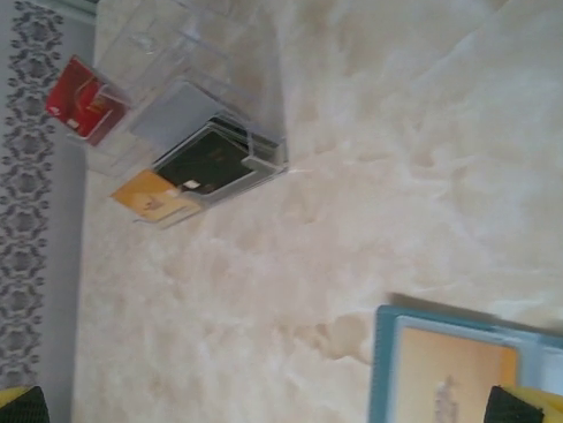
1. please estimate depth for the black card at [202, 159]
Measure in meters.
Around 0.327 meters.
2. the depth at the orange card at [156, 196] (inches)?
Around 15.6 inches.
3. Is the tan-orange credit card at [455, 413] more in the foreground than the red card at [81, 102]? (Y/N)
Y.
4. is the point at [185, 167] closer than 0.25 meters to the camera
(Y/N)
N.
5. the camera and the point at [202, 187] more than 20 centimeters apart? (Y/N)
Y.
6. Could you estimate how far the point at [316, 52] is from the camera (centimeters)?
Around 30.6 centimeters.
